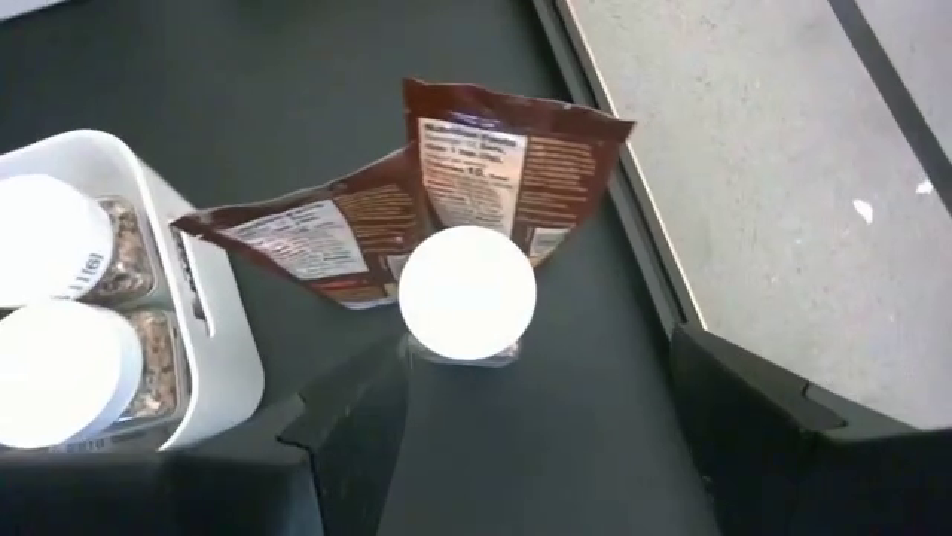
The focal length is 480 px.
How far away is the lid @ (467, 280) from the hand's fingertips? [millimeters]
50
What's the planar correction from the current tool axis to the white-capped jar @ (78, 255)? [millimeters]
140 to the left, then 6 up
the reddish-brown packet @ (516, 155) less than 43 millimeters from the end effector fingertips
(Y/N)
N.
Looking at this photo, what's the depth of the white-capped jar @ (78, 255)? [millimeters]
154
